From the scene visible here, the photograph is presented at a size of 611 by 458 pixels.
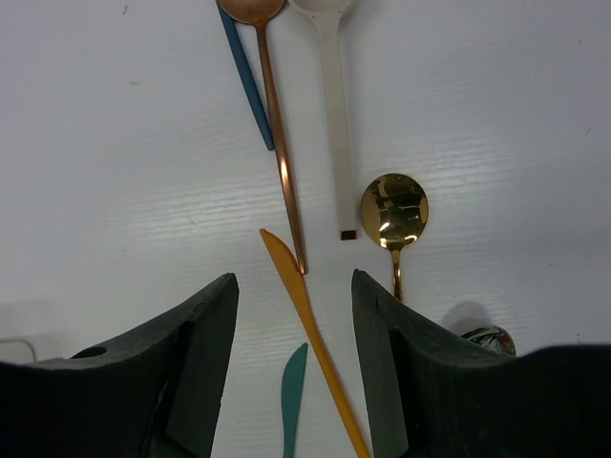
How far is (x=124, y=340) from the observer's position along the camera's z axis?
8.3cm

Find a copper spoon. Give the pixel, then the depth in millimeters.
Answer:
[278, 143], 240 millimeters

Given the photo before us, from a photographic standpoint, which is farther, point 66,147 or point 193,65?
point 66,147

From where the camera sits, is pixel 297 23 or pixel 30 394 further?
pixel 297 23

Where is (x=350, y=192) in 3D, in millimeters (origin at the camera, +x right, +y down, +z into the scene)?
(26, -24, 230)

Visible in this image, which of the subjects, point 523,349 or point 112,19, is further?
point 112,19

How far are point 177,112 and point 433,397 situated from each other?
25.1 centimetres

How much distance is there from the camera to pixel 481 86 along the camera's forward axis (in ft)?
0.721

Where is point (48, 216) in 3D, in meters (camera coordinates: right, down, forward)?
(-0.194, -0.012, 0.279)

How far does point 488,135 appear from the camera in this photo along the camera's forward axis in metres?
0.221

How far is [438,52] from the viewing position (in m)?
0.223

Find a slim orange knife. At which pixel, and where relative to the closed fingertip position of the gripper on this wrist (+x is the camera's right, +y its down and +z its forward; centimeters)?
[301,305], offset (0.1, 2.9, 9.9)

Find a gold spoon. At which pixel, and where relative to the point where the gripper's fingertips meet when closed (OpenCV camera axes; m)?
(393,211), offset (0.055, -0.031, 0.068)

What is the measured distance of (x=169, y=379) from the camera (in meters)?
0.074

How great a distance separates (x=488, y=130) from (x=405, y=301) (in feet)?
0.374

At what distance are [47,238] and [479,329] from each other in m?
0.304

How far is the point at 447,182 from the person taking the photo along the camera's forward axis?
0.745 ft

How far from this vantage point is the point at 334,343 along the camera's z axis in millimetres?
247

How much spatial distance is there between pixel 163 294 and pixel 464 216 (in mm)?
208

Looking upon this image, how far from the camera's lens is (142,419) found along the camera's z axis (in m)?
0.063
